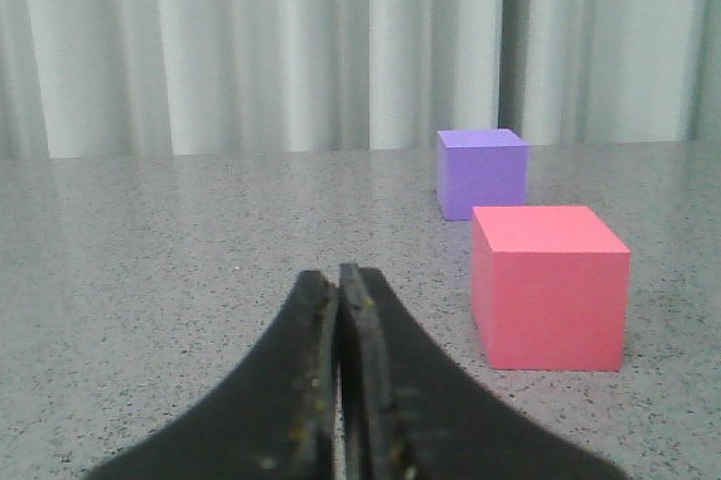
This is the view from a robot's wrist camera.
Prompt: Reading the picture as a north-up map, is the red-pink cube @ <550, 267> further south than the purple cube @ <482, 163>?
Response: yes

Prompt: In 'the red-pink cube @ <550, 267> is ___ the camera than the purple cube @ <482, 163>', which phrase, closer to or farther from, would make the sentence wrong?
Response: farther from

